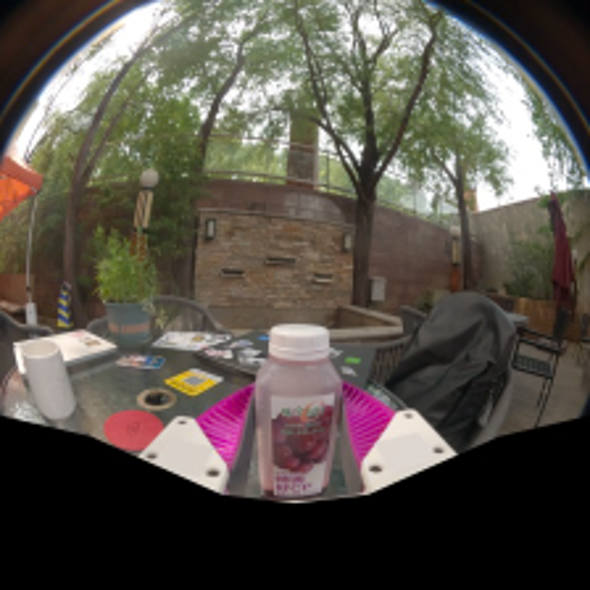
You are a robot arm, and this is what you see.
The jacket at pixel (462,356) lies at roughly 39.3 cm from the camera.
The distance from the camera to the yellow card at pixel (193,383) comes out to 34.5 cm.
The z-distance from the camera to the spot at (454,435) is 30.5 cm.
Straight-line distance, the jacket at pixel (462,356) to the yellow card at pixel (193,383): 54.3 cm.
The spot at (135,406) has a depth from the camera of 23.1 cm.
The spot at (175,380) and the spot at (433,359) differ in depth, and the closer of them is the spot at (175,380).
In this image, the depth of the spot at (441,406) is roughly 34.8 cm.
